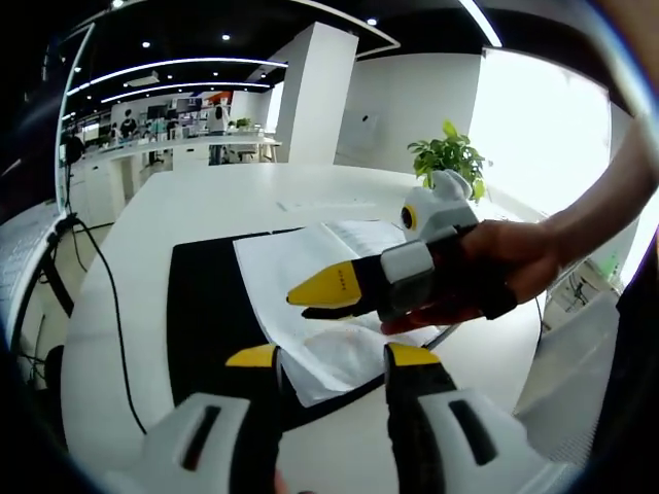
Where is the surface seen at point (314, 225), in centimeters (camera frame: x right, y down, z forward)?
(-3.6, -4.2, 43.4)

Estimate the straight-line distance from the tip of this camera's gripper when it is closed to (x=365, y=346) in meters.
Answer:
0.116

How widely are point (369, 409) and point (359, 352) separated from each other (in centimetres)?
6.4

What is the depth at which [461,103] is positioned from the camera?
187.2 centimetres

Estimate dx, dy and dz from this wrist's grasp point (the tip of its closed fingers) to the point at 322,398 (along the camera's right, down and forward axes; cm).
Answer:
(-1.2, 7.7, 4.4)

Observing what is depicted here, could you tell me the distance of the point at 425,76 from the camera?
2.119 m

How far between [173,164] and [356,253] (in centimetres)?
227.5

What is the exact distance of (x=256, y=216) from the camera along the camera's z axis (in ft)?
1.486

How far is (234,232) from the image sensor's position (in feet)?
1.253

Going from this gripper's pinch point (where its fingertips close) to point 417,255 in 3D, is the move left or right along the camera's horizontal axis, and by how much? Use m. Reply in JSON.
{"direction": "right", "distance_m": 0.056}

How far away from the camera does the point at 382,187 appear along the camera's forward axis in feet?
2.917

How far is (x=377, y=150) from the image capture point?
3.057 meters

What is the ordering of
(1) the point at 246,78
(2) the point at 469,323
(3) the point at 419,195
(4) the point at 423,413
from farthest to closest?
(1) the point at 246,78, (2) the point at 469,323, (3) the point at 419,195, (4) the point at 423,413

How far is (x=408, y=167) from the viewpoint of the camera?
2.703 metres

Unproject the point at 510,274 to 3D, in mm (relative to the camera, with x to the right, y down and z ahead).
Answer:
(146, 23, 134)

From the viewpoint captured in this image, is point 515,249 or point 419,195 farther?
point 419,195

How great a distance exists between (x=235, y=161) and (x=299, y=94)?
2190mm

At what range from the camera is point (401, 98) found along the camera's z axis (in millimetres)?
2520

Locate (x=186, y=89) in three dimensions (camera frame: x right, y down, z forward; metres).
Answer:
(-4.387, -4.759, 4.080)

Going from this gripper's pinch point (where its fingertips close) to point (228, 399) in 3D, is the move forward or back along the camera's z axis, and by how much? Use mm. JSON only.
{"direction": "back", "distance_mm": 58}

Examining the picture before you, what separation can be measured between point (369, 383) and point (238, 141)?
8.414 feet

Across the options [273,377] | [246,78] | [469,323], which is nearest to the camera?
[273,377]

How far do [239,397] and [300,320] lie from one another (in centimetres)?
17.7

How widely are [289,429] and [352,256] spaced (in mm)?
274

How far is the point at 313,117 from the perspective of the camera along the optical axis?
254.1 cm

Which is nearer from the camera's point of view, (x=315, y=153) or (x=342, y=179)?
(x=342, y=179)

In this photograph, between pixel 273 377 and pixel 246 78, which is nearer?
pixel 273 377
